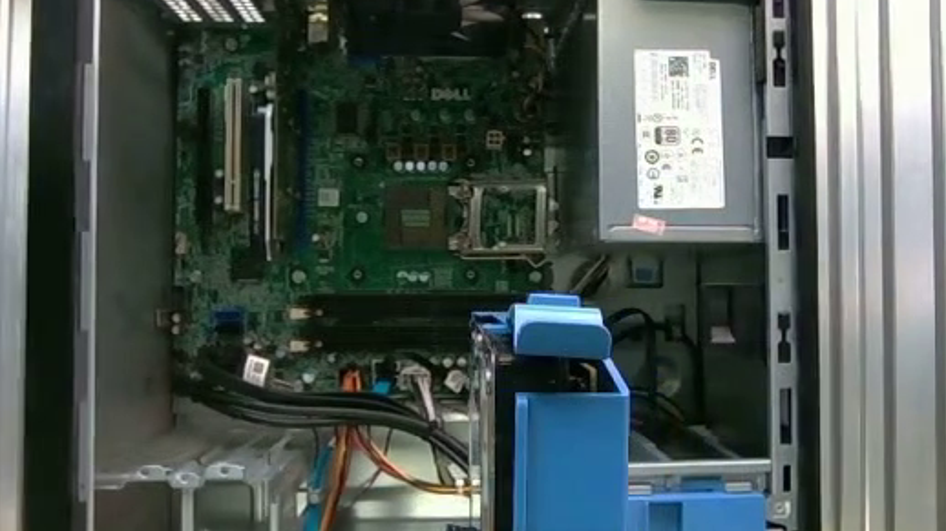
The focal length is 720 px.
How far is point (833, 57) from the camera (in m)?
0.52
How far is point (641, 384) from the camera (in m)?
0.49
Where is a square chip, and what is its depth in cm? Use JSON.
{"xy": [413, 207], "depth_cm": 47.8}
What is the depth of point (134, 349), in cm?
41.9
